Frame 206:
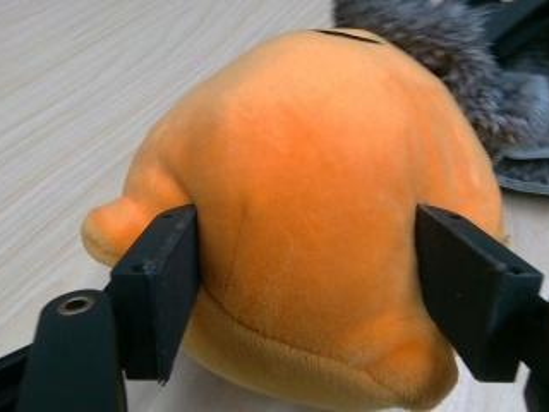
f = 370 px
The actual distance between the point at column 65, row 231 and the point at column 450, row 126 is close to 0.181 m.
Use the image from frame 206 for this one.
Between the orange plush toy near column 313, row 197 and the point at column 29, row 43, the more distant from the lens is the point at column 29, row 43.
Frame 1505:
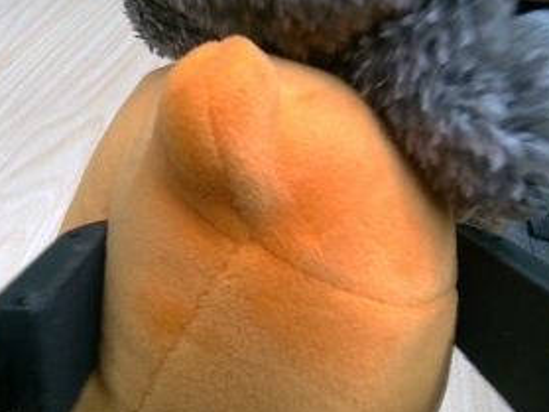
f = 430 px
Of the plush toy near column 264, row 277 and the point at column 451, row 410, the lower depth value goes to the plush toy near column 264, row 277.
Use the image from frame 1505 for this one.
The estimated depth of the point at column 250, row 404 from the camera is 0.063 m.
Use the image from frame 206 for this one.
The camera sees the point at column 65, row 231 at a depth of 0.189 m.
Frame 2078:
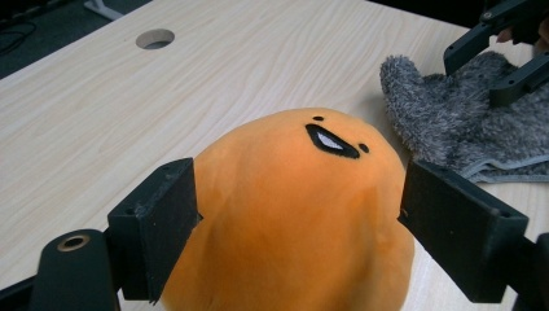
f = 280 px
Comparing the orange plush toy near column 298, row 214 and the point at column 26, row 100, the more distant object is the point at column 26, row 100.
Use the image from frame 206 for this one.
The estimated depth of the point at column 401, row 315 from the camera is 0.086 m.
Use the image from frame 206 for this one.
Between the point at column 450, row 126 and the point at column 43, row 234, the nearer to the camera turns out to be the point at column 450, row 126.
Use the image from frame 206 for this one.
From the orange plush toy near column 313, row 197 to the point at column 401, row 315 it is 0.034 m.
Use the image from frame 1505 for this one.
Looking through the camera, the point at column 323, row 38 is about 0.093 m away.
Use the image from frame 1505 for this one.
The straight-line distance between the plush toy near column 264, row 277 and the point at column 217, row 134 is 0.022 m.
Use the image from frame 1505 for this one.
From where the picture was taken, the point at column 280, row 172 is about 0.063 m away.
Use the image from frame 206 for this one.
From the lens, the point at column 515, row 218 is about 0.197 m away.
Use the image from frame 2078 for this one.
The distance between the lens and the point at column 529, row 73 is 0.188 m.
